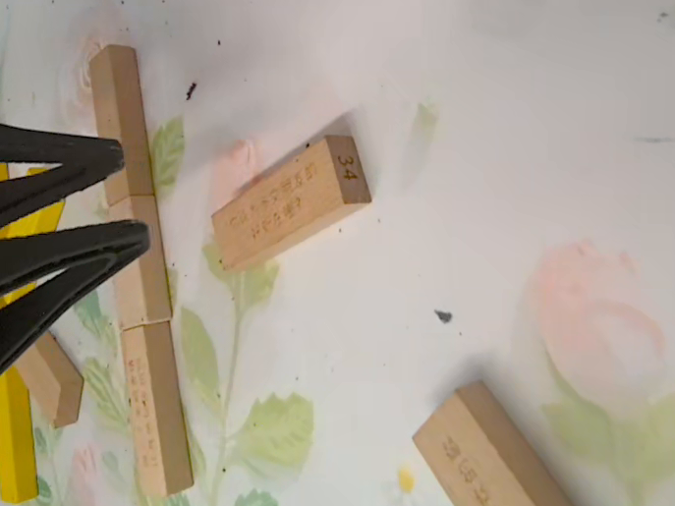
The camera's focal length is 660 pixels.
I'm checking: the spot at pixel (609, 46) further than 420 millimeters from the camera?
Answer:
No
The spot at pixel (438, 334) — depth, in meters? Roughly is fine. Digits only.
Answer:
0.22
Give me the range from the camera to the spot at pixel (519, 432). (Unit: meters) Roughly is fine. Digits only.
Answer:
0.20
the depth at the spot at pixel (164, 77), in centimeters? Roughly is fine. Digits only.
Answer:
33
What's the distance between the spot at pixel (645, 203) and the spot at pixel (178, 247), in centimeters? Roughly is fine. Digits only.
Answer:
22
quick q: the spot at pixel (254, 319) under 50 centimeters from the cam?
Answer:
Yes
